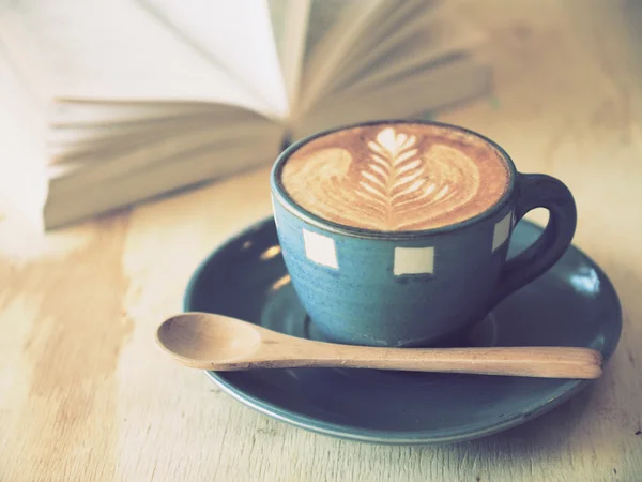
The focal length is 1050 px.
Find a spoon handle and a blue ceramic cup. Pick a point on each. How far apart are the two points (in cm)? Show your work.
Spoon handle: pixel (474, 360), depth: about 35.5 cm
Blue ceramic cup: pixel (416, 261), depth: about 34.2 cm
Gap across the image: about 3.9 cm
Depth gap = 35.5 - 34.2 = 1.3 cm
Straight-line distance = sqrt(gap across the image^2 + depth gap^2) = sqrt(3.9^2 + 1.3^2) = 4.1 cm
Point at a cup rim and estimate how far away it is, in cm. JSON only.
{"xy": [375, 232], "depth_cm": 34.0}
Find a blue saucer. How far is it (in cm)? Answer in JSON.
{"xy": [402, 392], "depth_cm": 36.2}
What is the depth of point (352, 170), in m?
0.380
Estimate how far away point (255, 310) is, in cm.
41.4
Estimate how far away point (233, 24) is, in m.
0.495
